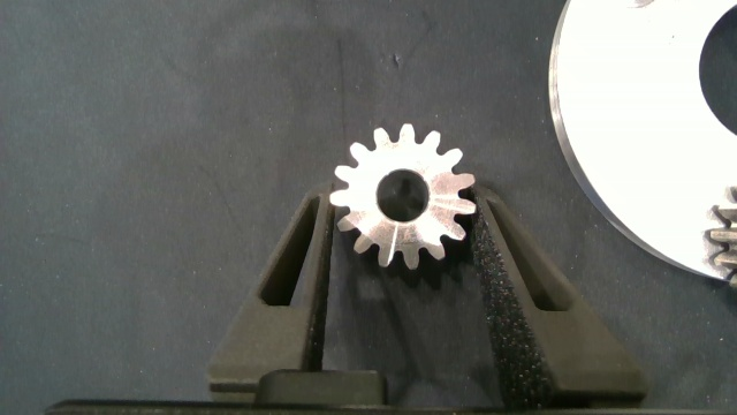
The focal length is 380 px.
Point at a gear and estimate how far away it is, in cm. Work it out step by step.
Pixel: (403, 171)
Edge pixels: (374, 139), (433, 256)
Apparent size = sqrt((433 - 374)^2 + (256 - 139)^2) = 131 px
Real size: about 4.0 cm
Distance from the camera = focal length * real size / apparent size = 380 * 4.0 / 131 = 11.6 cm
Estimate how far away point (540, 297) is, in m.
0.09
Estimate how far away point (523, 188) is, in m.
0.13
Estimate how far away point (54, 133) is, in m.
0.15
